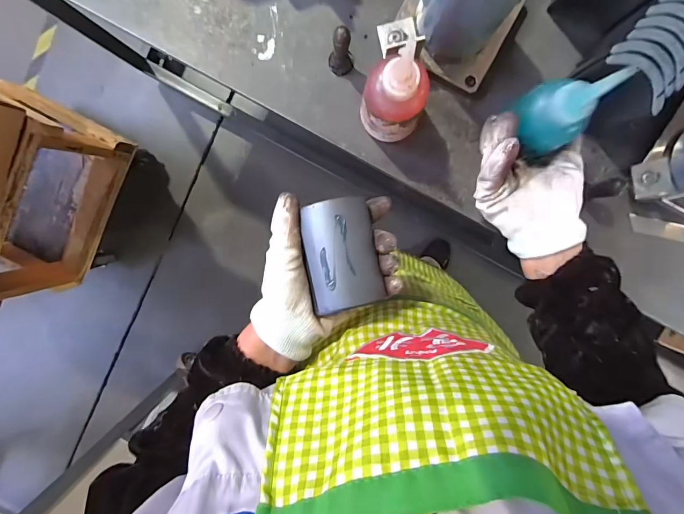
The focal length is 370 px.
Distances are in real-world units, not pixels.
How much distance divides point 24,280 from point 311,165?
0.86 meters

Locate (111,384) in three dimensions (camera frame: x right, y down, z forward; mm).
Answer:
(-840, 464, 1362)

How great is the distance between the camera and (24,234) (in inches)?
46.82

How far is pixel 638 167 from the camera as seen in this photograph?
1.289 ft

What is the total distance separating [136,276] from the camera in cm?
132.3

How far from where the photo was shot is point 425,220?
1242mm

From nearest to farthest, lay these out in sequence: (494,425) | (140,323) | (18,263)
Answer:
(494,425)
(18,263)
(140,323)

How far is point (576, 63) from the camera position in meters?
0.39

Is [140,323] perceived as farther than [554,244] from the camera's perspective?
Yes

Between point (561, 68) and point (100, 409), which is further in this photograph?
point (100, 409)

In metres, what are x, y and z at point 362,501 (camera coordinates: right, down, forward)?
(0.010, 0.117, 0.179)

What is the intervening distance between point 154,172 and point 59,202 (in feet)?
0.97

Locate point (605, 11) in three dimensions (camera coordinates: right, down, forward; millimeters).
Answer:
(256, -238, 362)

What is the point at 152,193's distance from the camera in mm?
1273

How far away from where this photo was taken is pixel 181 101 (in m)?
1.22

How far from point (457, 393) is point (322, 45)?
0.37 meters

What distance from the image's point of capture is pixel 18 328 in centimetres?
142.3

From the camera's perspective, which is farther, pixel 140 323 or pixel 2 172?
pixel 140 323

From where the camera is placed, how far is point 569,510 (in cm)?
17.2

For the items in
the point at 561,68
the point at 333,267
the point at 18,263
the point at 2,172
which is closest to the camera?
the point at 333,267

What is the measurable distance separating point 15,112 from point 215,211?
60.8 centimetres

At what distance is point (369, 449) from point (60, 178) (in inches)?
54.38

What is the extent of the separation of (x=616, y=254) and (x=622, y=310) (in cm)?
12.0
